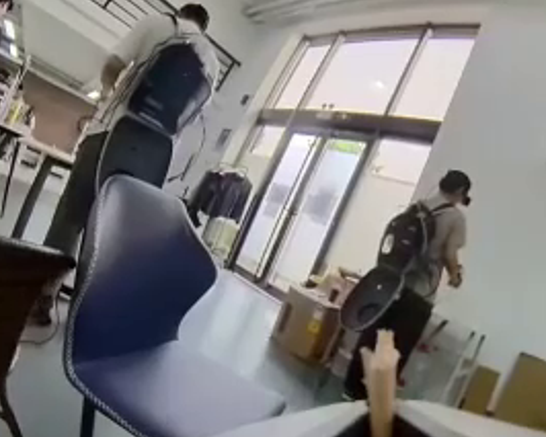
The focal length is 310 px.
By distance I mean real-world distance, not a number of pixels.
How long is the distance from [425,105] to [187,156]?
13.236 ft

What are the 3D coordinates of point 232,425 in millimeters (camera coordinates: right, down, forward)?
(-103, 414, 568)

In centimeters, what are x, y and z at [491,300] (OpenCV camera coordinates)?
(174.5, 65.8, 203.2)

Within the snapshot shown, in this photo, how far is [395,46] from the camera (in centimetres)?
398.6

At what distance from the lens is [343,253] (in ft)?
11.058

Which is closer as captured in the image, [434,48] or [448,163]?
[448,163]

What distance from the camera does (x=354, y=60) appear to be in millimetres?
4404

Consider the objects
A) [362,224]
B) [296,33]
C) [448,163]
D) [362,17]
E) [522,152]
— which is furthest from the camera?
[296,33]

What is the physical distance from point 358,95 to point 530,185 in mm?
2672

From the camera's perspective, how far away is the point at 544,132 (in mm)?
2082

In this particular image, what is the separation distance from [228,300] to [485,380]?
2477 mm

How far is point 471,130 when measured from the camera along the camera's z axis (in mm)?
2592

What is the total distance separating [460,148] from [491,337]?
5.955 feet

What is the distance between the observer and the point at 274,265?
3.991m

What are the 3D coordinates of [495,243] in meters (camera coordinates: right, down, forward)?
(1.843, 0.176, 2.145)

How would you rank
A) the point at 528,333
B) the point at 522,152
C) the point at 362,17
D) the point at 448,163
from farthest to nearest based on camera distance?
the point at 362,17 > the point at 448,163 > the point at 522,152 > the point at 528,333

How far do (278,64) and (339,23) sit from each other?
122.5 cm

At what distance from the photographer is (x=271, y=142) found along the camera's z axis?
483.6 centimetres

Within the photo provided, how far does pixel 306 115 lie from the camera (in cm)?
446.0

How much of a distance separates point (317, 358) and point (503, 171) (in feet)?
7.589

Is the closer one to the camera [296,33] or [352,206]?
[352,206]

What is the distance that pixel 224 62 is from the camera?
580.9 centimetres
